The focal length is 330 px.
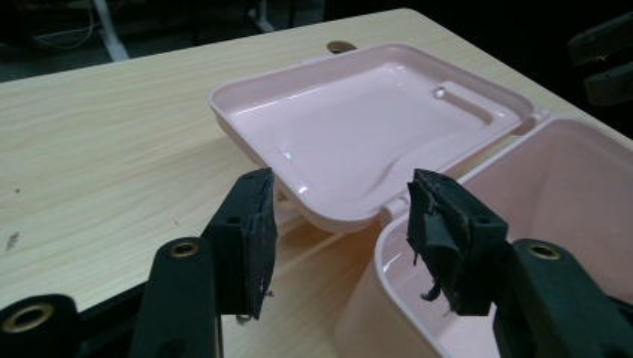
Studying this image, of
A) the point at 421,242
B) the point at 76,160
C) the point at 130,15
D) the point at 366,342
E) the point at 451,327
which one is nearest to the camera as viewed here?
the point at 421,242

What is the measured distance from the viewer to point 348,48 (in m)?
0.52

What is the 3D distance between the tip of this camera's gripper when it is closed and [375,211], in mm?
63

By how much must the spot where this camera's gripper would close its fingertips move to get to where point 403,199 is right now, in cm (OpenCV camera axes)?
(3.6, 0.3, 5.4)

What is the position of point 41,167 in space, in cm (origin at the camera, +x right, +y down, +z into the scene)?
(-25.2, -1.0, 29.3)

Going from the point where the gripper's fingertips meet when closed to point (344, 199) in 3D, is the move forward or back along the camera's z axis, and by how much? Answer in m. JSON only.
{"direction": "forward", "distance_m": 0.086}

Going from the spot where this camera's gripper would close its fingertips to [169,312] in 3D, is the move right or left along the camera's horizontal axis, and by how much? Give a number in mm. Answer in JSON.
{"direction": "left", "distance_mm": 33}

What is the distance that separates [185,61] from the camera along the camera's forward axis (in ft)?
1.42

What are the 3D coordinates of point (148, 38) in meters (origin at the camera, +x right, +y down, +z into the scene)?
(-0.820, -0.690, 1.572)

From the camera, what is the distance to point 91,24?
151.4cm

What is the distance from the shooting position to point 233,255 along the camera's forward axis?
0.07 m

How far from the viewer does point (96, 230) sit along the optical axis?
10.31 inches

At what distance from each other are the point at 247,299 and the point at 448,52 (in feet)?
1.94

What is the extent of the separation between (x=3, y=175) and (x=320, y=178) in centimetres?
28.6

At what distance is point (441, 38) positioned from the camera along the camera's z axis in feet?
1.95

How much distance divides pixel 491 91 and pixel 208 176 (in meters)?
0.27

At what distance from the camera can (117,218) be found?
27.1 centimetres

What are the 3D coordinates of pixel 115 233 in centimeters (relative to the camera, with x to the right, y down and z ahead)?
(-16.4, 4.4, 26.2)

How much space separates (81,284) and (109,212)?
0.06 m

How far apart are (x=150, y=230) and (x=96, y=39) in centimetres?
169.2

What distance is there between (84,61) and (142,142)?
1.44 m

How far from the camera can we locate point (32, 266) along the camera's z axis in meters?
0.24

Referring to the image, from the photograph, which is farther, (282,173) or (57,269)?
(57,269)

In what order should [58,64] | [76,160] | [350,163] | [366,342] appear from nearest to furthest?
[366,342]
[350,163]
[76,160]
[58,64]

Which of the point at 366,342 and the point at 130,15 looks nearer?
the point at 366,342

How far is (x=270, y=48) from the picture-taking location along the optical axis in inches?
19.08
